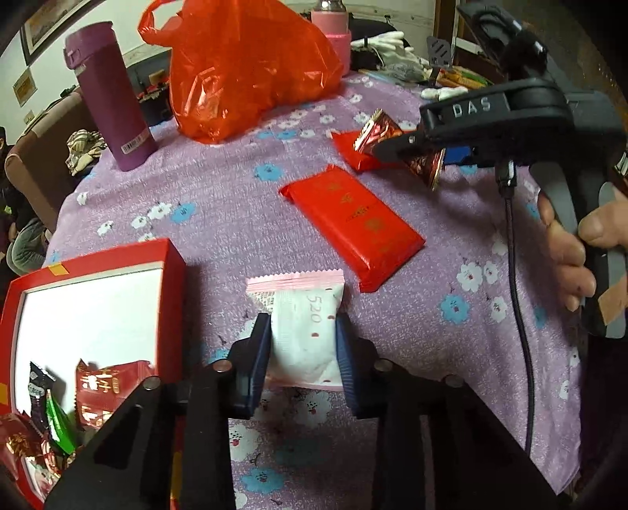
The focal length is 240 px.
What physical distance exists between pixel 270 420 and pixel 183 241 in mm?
144

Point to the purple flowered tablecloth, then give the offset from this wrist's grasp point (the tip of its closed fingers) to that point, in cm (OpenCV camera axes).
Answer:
(235, 204), offset (-5.5, -7.9, 6.3)

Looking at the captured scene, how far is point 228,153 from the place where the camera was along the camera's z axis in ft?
0.69

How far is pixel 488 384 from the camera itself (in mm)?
102

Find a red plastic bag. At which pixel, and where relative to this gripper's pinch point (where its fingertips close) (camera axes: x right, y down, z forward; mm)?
(243, 66), offset (-67, -256, 80)

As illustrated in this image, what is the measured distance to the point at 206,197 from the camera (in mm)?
202

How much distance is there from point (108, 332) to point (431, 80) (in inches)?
25.17

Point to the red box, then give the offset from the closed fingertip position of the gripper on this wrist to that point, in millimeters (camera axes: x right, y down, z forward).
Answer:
[172,297], offset (-76, -11, -4)

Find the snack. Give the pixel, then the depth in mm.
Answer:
[382, 131], 170 mm

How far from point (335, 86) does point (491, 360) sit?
0.38 m

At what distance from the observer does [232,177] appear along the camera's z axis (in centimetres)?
21.3

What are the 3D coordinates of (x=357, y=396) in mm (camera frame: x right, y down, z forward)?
(18, 45, 67)

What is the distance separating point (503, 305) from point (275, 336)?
0.16 metres

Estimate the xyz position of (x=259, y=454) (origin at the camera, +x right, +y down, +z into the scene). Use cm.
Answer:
(-2.2, 10.2, 9.4)

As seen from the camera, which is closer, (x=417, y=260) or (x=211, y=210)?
(x=417, y=260)

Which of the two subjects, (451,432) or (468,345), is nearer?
(451,432)

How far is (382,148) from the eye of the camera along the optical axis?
0.517 ft

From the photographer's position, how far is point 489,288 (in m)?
0.14

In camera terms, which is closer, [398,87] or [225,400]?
[225,400]

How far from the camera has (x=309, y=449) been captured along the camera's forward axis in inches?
3.75

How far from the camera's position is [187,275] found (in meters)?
0.16

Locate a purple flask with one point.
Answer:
(110,98)
